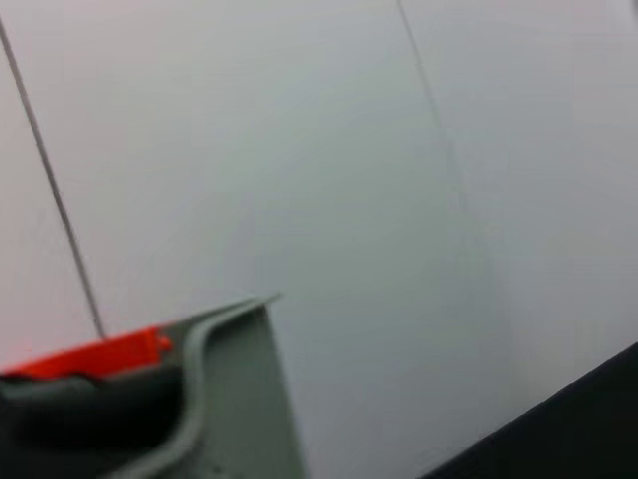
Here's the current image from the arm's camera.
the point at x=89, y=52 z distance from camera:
46cm
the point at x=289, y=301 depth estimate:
49cm
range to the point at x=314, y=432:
49cm
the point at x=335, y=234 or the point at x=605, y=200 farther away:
The point at x=605, y=200
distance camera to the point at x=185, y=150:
48cm
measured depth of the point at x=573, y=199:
65cm
